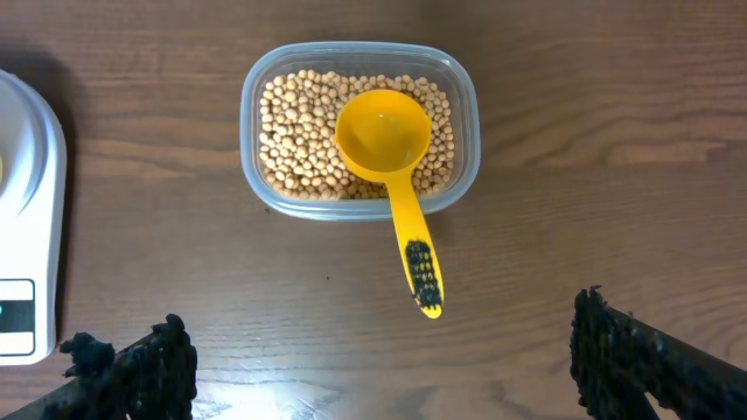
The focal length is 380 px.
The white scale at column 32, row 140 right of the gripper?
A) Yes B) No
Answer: B
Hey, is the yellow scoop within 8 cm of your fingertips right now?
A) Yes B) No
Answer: B
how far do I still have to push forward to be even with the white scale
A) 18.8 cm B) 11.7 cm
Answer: A
